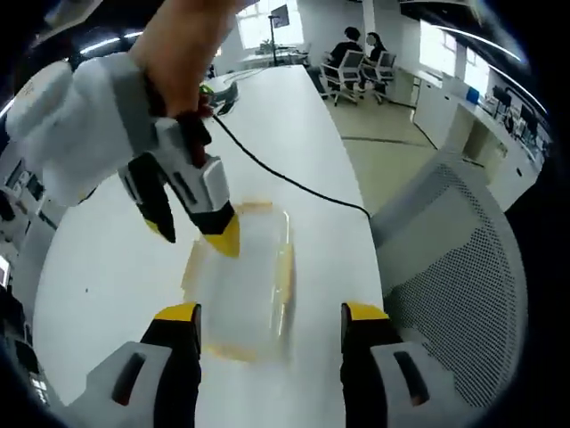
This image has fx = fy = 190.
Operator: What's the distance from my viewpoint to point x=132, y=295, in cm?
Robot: 23.9 cm
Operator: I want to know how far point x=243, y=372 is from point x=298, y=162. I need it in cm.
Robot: 38.9 cm
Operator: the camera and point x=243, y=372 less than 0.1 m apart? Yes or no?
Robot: no
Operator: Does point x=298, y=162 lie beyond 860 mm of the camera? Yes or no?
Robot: no
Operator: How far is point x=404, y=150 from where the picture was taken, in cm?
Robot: 175.3 cm
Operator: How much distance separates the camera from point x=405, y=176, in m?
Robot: 1.516 m
